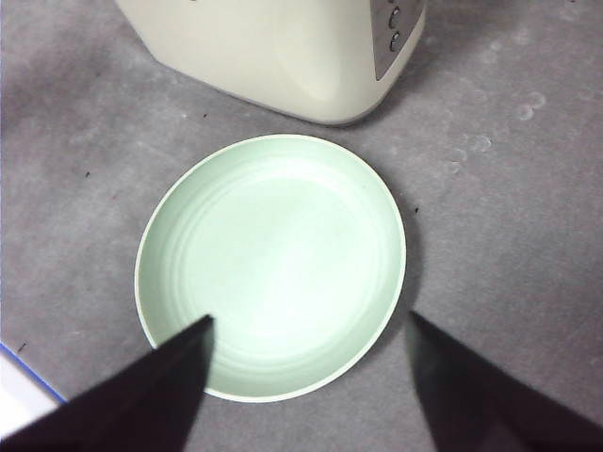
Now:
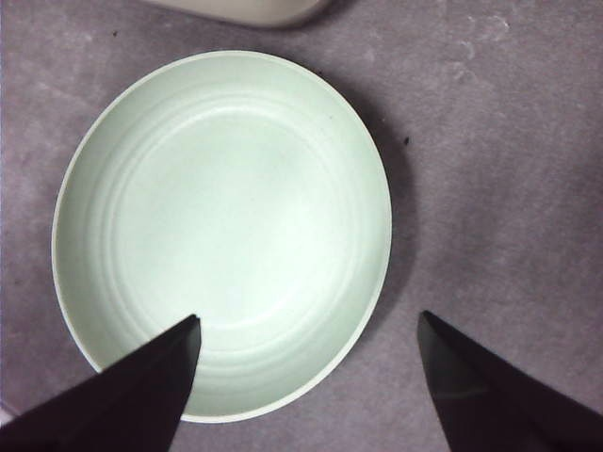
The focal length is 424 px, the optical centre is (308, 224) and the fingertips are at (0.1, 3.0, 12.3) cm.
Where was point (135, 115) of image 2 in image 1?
[218, 170]
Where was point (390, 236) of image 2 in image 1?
[403, 272]
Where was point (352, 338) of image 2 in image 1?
[365, 348]
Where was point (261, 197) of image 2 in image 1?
[304, 239]
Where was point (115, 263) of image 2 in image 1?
[180, 278]
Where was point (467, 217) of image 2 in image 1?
[459, 267]
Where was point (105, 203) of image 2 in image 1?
[180, 232]
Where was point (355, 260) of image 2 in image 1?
[374, 289]
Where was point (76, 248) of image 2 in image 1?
[154, 262]
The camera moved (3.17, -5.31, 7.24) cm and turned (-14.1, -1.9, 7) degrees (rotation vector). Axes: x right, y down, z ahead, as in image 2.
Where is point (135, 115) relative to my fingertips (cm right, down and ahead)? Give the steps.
Same point in image 1: (218, 170)
Lens distortion: small
Without the rotation = (218, 170) rotated by (14.1, 1.9, -7) degrees = (215, 71)
Parallax in x = 215 - 135 = 80 px
Pixels from centre = 215 - 308 = -93 px
Depth = (focal length × move right - pixels from centre × move ahead) / parallax = (424 × 3.17 - (-93) × 7.24) / 80 = (1344.08 - (-673.32)) / 80 = 2017.4 / 80 = 25.2 cm
Right of the camera = (x - centre x) × depth / focal length = (135 - 308) × 25.2 / 424 = -10.3 cm
Down from the camera = (y - centre y) × depth / focal length = (115 - 224) × 25.2 / 424 = -6.5 cm
From the fingertips = (right, down, depth) - fingertips = (-10.3, -6.5, 25.2) - (0.1, 3.0, 12.3) = (-10.4, -9.5, 12.9) cm
Is that point where the fingertips would close? no
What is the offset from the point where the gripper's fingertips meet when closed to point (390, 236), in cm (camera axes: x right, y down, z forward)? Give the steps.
Same point in image 1: (403, 272)
Lens distortion: small
Without the rotation = (403, 272) rotated by (14.1, 1.9, -7) degrees = (417, 154)
Parallax in y = 154 - 236 = -82 px
Pixels from centre = 154 - 224 = -70 px
Depth = (focal length × move down - pixels from centre × move ahead) / parallax = (424 × (-5.31) - (-70) × 7.24) / (-82) = (-2251.44 - (-506.8)) / (-82) = -1744.64 / (-82) = 21.3 cm
Right of the camera = (x - centre x) × depth / focal length = (390 - 308) × 21.3 / 424 = 4.1 cm
Down from the camera = (y - centre y) × depth / focal length = (236 - 224) × 21.3 / 424 = 0.6 cm
From the fingertips = (right, down, depth) - fingertips = (4.1, 0.6, 21.3) - (0.1, 3.0, 12.3) = (4.0, -2.4, 9.0) cm
Is that point where the fingertips would close? no
